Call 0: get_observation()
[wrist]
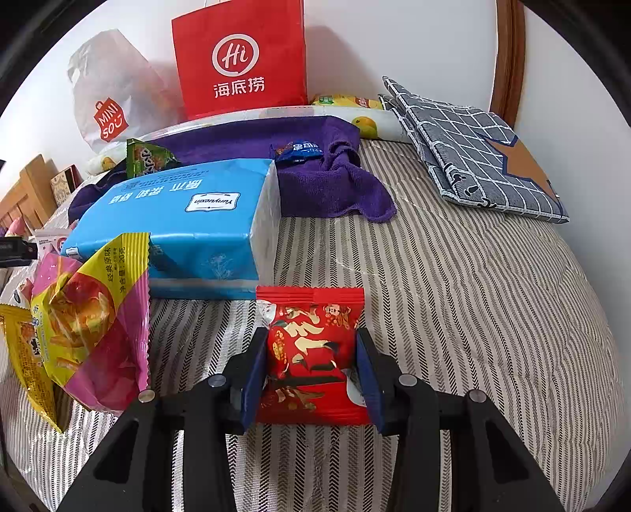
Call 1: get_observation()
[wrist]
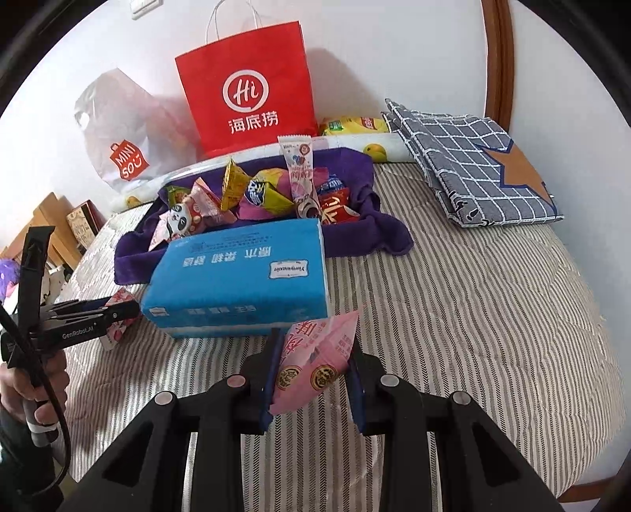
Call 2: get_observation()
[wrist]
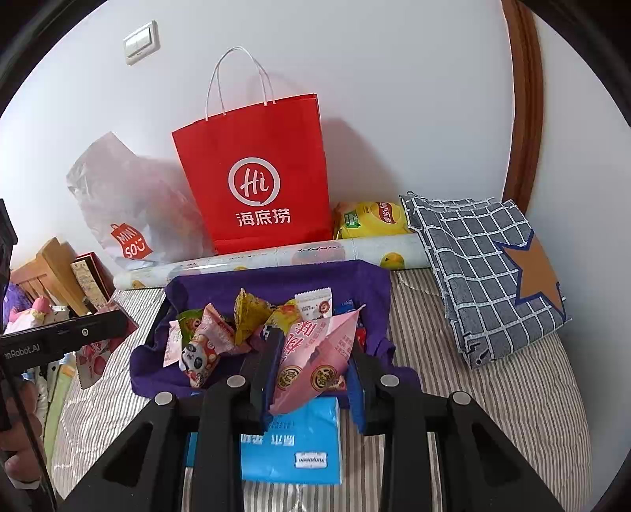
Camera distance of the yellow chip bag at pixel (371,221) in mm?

The depth at the yellow chip bag at pixel (371,221) is 431 millimetres.

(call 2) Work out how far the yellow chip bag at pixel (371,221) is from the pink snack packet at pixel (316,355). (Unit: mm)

The yellow chip bag at pixel (371,221) and the pink snack packet at pixel (316,355) sit about 379 millimetres from each other.

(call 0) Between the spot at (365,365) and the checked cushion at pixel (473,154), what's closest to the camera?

Out of the spot at (365,365) and the checked cushion at pixel (473,154), closest to the camera is the spot at (365,365).

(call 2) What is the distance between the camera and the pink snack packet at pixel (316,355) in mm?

The pink snack packet at pixel (316,355) lies at roughly 92 millimetres from the camera.

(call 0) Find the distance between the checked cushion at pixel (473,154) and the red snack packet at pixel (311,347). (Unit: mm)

The estimated distance from the red snack packet at pixel (311,347) to the checked cushion at pixel (473,154) is 332 millimetres.

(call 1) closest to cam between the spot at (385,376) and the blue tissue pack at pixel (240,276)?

Weighing the spot at (385,376) against the blue tissue pack at pixel (240,276) for camera distance, the nearer is the spot at (385,376).

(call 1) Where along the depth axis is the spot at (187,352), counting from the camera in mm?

The distance between the camera and the spot at (187,352) comes out to 199 millimetres.

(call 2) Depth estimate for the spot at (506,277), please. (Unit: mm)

The camera is separated from the spot at (506,277) by 302 millimetres.

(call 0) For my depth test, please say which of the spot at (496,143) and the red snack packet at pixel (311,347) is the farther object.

Comparing the red snack packet at pixel (311,347) and the spot at (496,143), the more distant object is the spot at (496,143).

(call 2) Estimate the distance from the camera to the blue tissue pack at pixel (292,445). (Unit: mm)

The estimated depth of the blue tissue pack at pixel (292,445) from the camera is 172 millimetres.

